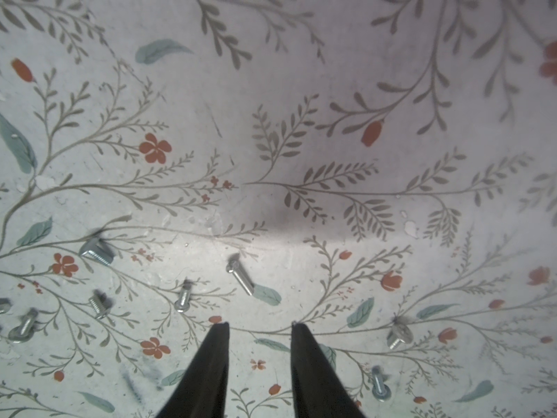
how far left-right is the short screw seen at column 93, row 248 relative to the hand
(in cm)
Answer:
left: 8.9 cm
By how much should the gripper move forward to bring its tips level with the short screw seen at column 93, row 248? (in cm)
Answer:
3.8 cm
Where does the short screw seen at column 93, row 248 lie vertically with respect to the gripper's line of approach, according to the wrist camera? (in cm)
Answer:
up: 1.3 cm
